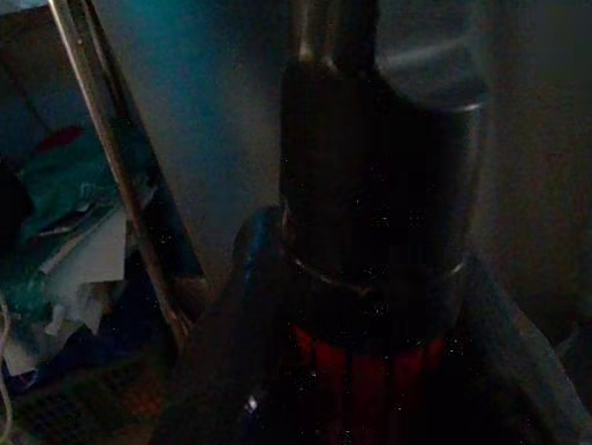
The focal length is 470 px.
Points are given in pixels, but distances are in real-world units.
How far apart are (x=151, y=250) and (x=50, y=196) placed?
174 mm

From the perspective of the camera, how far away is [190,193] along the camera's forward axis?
503 mm

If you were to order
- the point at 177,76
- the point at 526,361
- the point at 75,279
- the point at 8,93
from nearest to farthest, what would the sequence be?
the point at 526,361 < the point at 177,76 < the point at 75,279 < the point at 8,93

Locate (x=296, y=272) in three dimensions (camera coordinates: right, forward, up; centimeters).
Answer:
(0.0, 6.1, -0.6)

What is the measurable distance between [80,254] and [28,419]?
342 millimetres

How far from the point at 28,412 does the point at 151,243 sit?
351 millimetres

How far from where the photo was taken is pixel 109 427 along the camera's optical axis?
911mm

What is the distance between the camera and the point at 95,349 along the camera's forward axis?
830mm

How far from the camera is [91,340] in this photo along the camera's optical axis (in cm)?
83.0

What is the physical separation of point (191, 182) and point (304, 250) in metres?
0.45

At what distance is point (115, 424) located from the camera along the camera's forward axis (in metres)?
0.91

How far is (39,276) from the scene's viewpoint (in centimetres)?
66.8

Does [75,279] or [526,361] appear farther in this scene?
[75,279]

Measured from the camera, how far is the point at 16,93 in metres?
0.95

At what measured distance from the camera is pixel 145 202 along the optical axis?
797mm

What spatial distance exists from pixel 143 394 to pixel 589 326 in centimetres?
83.6

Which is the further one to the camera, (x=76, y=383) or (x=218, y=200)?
(x=76, y=383)

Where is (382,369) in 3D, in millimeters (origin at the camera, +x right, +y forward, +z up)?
(11, 61, -19)

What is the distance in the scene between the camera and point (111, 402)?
87.2 cm

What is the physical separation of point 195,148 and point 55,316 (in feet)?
1.12

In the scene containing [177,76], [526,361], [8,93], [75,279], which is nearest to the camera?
[526,361]

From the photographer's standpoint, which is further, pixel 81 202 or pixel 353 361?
pixel 81 202

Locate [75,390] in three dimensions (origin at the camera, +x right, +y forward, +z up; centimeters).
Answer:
(-37.2, 82.6, -28.3)
